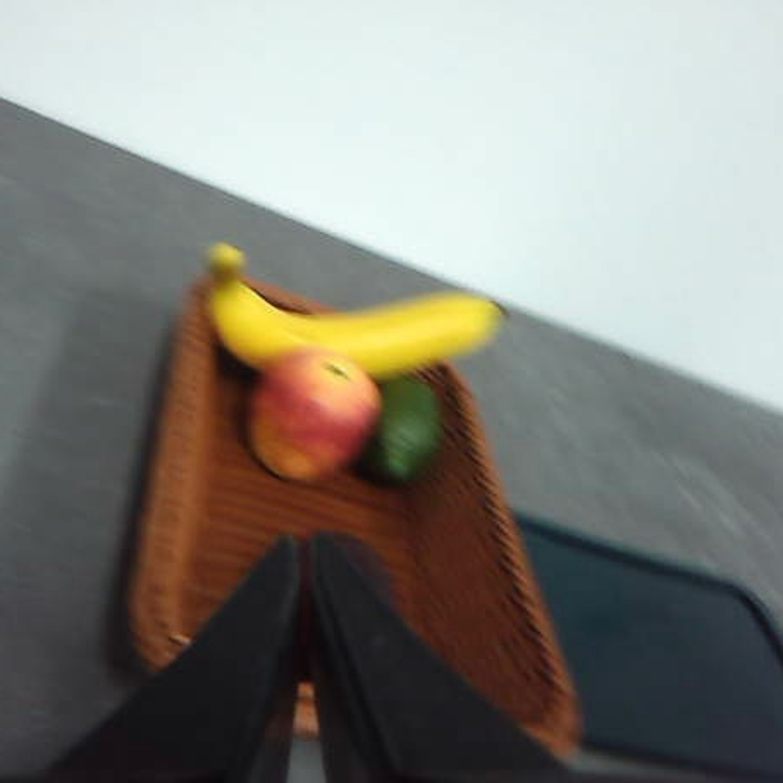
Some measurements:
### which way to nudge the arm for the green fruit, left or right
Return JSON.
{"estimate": "right"}

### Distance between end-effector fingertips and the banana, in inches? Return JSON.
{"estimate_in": 14.4}

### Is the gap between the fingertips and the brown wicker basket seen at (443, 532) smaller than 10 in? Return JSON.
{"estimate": false}

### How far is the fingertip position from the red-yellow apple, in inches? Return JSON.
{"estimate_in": 11.4}

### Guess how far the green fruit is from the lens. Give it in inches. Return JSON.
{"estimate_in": 17.8}

